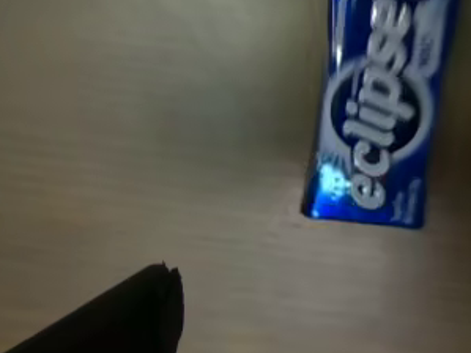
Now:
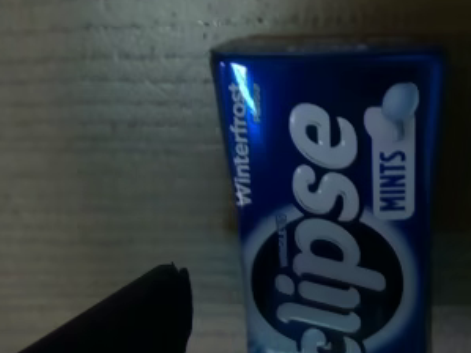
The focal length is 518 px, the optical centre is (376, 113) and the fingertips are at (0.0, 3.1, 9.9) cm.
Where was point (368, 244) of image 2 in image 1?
[406, 87]
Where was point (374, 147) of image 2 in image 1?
[419, 26]
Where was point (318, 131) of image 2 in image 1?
[388, 12]
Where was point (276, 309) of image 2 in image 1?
[343, 123]
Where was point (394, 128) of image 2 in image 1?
[432, 15]
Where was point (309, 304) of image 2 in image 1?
[364, 123]
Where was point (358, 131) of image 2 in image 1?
[411, 14]
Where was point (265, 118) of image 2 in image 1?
[358, 0]
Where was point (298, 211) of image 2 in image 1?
[368, 60]
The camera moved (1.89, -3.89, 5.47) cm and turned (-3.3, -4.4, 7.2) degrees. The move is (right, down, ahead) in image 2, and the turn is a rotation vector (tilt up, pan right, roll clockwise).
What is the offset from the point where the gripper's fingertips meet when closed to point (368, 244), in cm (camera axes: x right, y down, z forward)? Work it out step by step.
In image 1: (406, 87)
Lens distortion: small
Without the rotation = (406, 87) rotated by (3.3, 4.4, -7.2) degrees = (441, 51)
Parallax in y = 51 - 244 = -193 px
Pixels from centre = 51 - 113 = -62 px
Depth = (focal length * move down - pixels from centre * move ahead) / parallax = (518 * (-3.89) - (-62) * 5.47) / (-193) = (-2015.02 - (-339.14)) / (-193) = -1675.88 / (-193) = 8.7 cm
Right of the camera = (x - centre x) * depth / focal length = (368 - 376) * 8.7 / 518 = -0.1 cm
Down from the camera = (y - centre y) * depth / focal length = (244 - 113) * 8.7 / 518 = 2.2 cm
From the fingertips = (right, down, depth) - fingertips = (-0.1, 2.2, 8.7) - (0.0, 3.1, 9.9) = (-0.1, -0.9, -1.2) cm
Between the fingers? maybe
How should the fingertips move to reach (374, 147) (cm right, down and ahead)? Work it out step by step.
In image 1: (419, 26)
Lens distortion: small
Without the rotation = (419, 26) rotated by (3.3, 4.4, -7.2) degrees = (447, -13)
Parallax in y = -13 - 147 = -160 px
Pixels from centre = -13 - 113 = -126 px
Depth = (focal length * move down - pixels from centre * move ahead) / parallax = (518 * (-3.89) - (-126) * 5.47) / (-160) = (-2015.02 - (-689.22)) / (-160) = -1325.8 / (-160) = 8.3 cm
Right of the camera = (x - centre x) * depth / focal length = (374 - 376) * 8.3 / 518 = 0.0 cm
Down from the camera = (y - centre y) * depth / focal length = (147 - 113) * 8.3 / 518 = 0.5 cm
From the fingertips = (right, down, depth) - fingertips = (0.0, 0.5, 8.3) - (0.0, 3.1, 9.9) = (0.0, -2.6, -1.6) cm
Between the fingers? no
